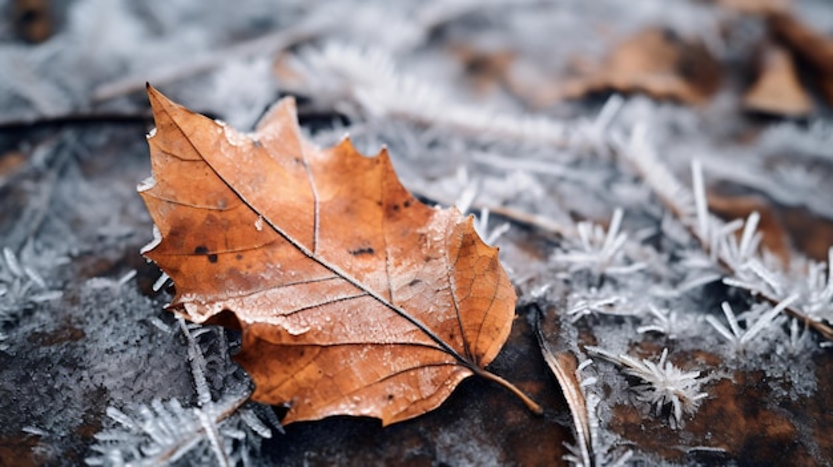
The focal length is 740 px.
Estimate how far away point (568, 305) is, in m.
0.15
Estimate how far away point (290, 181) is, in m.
0.14
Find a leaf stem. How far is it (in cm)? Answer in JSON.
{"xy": [511, 389], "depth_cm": 13.2}
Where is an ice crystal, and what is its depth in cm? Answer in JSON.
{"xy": [660, 383], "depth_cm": 13.6}
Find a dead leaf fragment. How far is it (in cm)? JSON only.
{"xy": [324, 266], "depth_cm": 13.5}
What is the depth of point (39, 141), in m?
0.19
